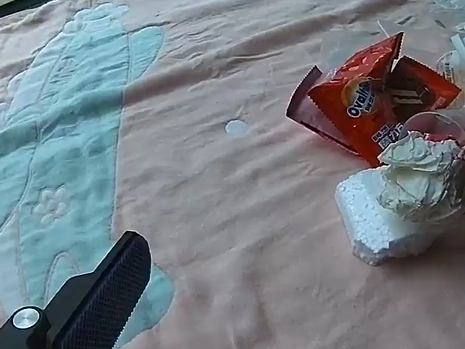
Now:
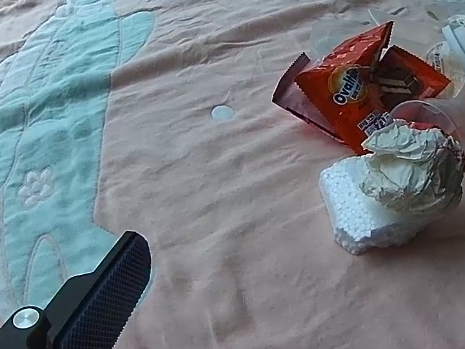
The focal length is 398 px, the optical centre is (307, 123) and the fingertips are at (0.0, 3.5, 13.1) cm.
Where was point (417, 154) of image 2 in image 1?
[433, 166]
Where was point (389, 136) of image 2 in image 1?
[405, 149]
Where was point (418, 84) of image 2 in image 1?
[429, 94]
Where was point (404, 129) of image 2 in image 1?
[419, 141]
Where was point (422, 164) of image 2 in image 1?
[438, 176]
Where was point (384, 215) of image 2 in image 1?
[402, 226]
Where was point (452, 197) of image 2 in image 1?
out of view
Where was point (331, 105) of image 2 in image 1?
[345, 118]
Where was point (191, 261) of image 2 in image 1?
[211, 276]
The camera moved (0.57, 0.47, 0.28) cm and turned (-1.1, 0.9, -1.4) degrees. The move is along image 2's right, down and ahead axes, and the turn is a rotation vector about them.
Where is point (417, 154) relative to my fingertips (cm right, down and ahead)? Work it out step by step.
Same point in image 1: (433, 166)
Lens distortion: small
With the camera's turn undone = (433, 166) rotated by (1.1, -0.9, 1.4) degrees = (425, 161)
Disparity in x = 425 - 417 = 8 px, too small to triangulate
Depth ≈ 21.0 cm
Right of the camera ≈ 6.0 cm
Down from the camera ≈ 1.7 cm
From the fingertips = (right, down, depth) - fingertips = (6.0, 1.7, 21.0) - (0.0, 3.5, 13.1) = (6.0, -1.8, 7.9) cm
Would the fingertips close on that exact spot? no
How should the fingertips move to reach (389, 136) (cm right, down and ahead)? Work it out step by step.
Same point in image 1: (405, 149)
Lens distortion: small
With the camera's turn undone = (405, 149) rotated by (1.1, -0.9, 1.4) degrees = (398, 144)
Disparity in x = 398 - 389 = 9 px, too small to triangulate
Depth ≈ 22.4 cm
Right of the camera = (x - centre x) * depth / focal length = (389 - 307) * 22.4 / 398 = 4.6 cm
Down from the camera = (y - centre y) * depth / focal length = (136 - 123) * 22.4 / 398 = 0.7 cm
From the fingertips = (right, down, depth) - fingertips = (4.6, 0.7, 22.4) - (0.0, 3.5, 13.1) = (4.6, -2.8, 9.3) cm
Would the fingertips close on that exact spot? no
